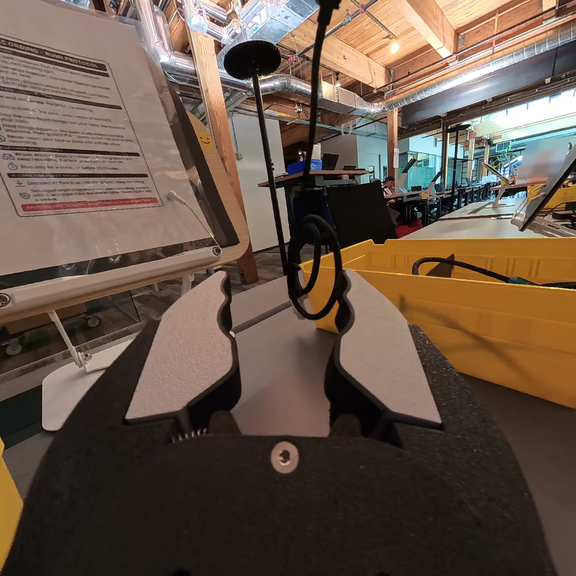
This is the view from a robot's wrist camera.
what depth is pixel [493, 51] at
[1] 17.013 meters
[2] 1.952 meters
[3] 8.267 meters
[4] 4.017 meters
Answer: 4
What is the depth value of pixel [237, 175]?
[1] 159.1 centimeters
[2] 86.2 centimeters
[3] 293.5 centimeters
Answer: 3
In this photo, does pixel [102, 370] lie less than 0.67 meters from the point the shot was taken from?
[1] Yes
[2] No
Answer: 1
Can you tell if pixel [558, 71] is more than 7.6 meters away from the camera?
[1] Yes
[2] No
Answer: 2
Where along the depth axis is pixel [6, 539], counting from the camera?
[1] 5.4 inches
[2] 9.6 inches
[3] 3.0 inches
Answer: 1
